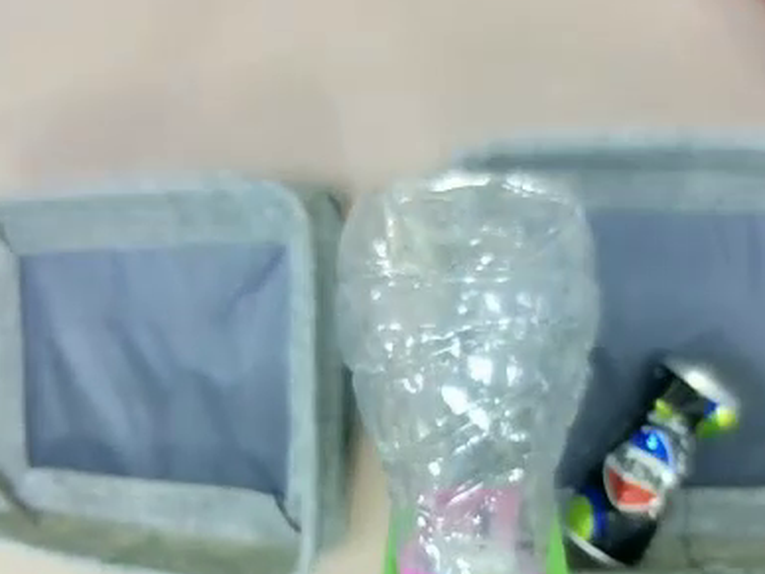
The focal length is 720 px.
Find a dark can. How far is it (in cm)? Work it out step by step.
Position in the image: (620, 503)
Edges: (589, 555), (711, 371)
Size in the image = sqrt((711 - 589)**2 + (555 - 371)**2) = 221 px
Physical size ~ 11.7 cm
Depth = focal length * physical size / size in the image = 720 * 11.7 / 221 = 38.1 cm
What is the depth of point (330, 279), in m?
0.367
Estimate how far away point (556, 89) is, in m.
0.385
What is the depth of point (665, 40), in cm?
36.9
